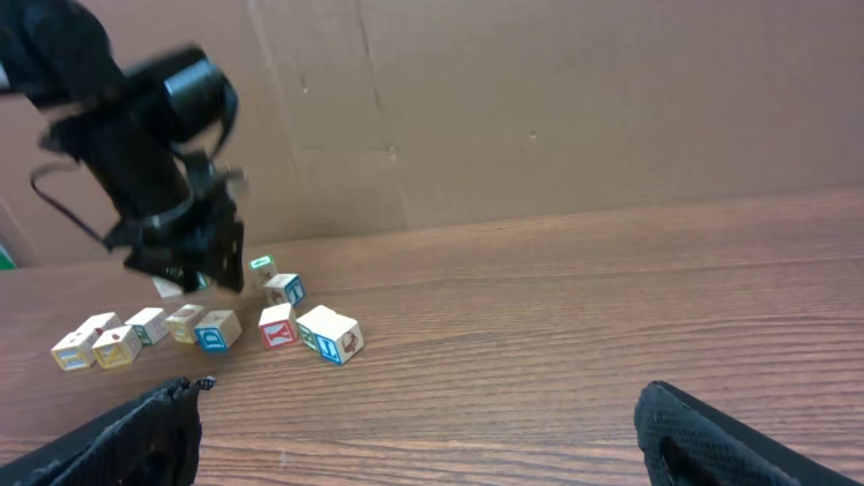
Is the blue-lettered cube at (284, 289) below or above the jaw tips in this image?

In the image, the blue-lettered cube at (284, 289) is above the jaw tips.

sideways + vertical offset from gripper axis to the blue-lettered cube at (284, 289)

It's 16.6 cm left and 18.5 cm down.

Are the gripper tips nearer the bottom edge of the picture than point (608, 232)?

Yes.

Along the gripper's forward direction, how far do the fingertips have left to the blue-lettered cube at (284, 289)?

Something like 35.7 cm.

